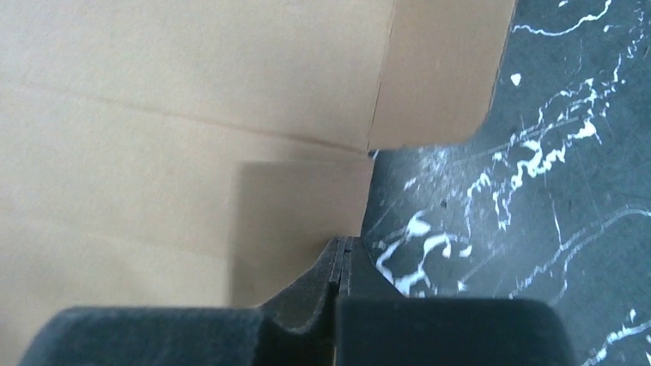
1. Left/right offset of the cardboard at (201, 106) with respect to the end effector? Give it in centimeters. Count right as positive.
-6.1
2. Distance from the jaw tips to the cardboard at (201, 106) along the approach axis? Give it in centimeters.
5.0
